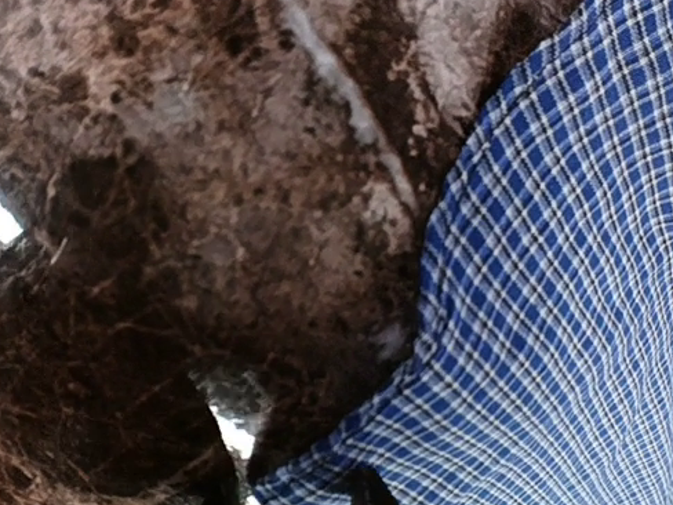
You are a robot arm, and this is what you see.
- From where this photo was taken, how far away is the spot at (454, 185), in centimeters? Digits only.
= 8.4
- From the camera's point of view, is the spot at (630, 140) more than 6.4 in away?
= no
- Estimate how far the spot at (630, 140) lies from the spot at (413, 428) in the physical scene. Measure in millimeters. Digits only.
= 81
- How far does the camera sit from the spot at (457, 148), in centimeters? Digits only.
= 8.3
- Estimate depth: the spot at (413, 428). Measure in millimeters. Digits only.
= 98
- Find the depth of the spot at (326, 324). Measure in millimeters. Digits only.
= 86
